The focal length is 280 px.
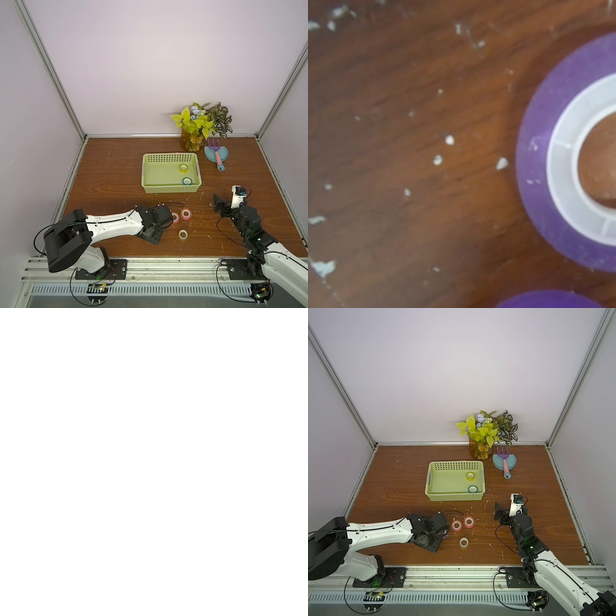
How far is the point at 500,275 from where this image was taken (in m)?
0.080

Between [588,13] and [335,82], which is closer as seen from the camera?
[588,13]

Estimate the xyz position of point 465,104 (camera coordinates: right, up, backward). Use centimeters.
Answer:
(0.2, 1.1, -7.4)

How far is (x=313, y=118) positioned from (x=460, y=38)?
43mm

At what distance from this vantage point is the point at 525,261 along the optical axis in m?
0.077

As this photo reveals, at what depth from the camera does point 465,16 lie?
0.070 metres

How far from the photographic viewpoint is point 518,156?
69mm

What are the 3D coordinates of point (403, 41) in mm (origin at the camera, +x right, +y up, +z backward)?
(-12, 24, -76)

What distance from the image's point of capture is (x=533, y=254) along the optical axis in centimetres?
7.5

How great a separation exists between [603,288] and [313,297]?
9.0cm

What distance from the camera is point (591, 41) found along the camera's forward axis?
0.200 ft

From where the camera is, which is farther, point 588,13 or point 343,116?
point 343,116

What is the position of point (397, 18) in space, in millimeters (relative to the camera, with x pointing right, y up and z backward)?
(-13, 29, -75)

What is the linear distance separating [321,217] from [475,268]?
0.149ft

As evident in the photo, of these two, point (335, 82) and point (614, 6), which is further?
point (335, 82)

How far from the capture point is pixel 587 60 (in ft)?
0.197

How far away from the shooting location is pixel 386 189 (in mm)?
86

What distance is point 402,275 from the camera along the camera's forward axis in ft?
0.295

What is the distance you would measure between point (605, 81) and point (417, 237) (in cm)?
6.4

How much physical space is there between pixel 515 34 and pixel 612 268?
0.194 feet
